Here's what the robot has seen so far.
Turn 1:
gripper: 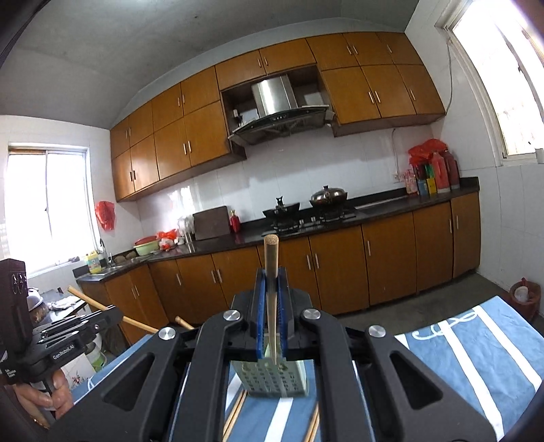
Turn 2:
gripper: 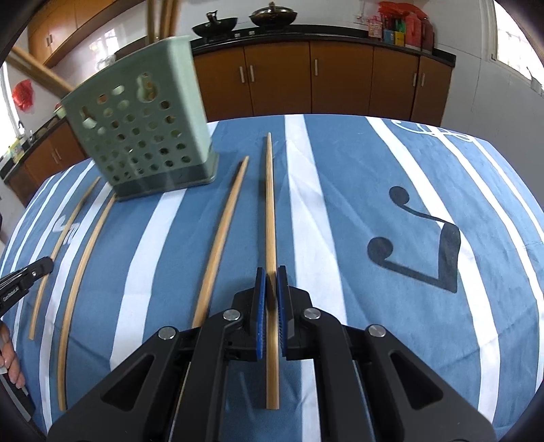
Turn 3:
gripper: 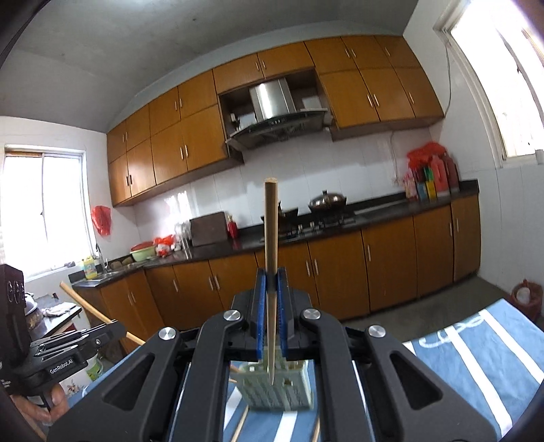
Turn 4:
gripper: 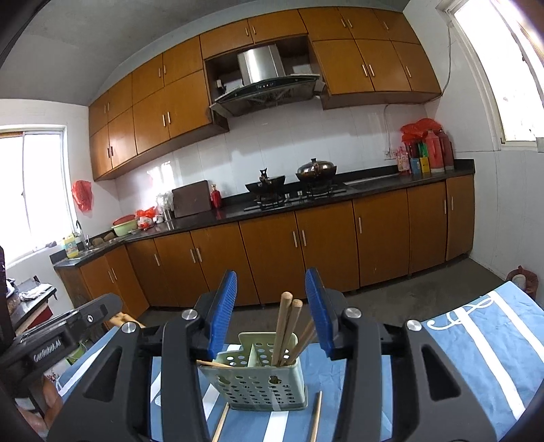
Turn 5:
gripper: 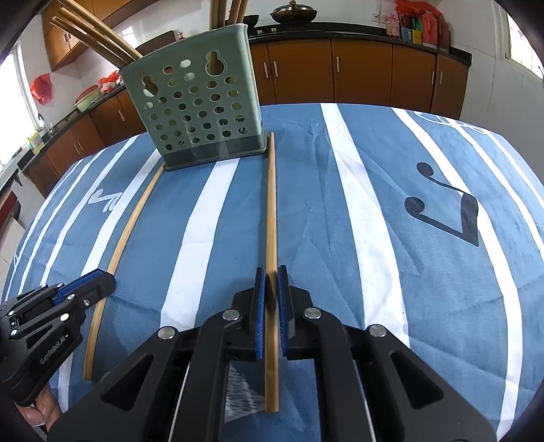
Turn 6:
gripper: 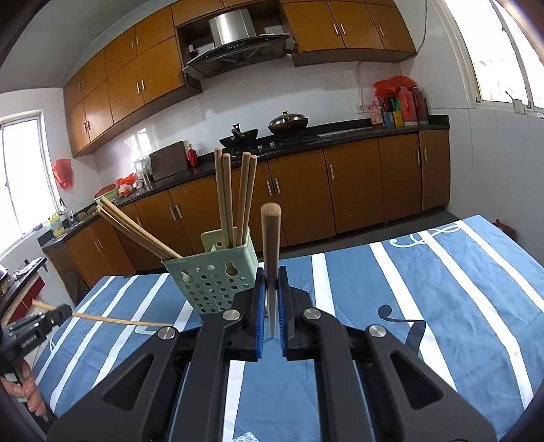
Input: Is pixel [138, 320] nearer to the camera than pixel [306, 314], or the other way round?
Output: Pixel [306, 314]
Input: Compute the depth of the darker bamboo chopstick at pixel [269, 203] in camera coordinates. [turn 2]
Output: 17 cm
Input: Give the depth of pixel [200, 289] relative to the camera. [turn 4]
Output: 156 cm
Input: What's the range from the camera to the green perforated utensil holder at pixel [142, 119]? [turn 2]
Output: 14 cm
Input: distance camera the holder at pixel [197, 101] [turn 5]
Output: 17 cm
